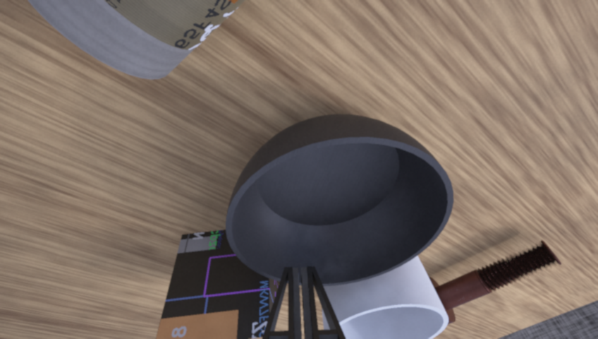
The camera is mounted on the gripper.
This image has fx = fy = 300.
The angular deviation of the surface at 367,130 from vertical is 4°.
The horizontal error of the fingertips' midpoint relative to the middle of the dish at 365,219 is 0.030 meters.
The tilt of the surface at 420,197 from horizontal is 72°.
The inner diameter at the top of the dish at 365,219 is 0.103 meters.
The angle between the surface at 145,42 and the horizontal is 33°.
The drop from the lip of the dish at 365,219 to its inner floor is 0.035 meters.
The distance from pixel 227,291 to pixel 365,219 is 0.094 meters.
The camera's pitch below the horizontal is 49°.
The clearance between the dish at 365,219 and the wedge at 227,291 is 0.004 meters.
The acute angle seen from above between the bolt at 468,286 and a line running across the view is 43°.
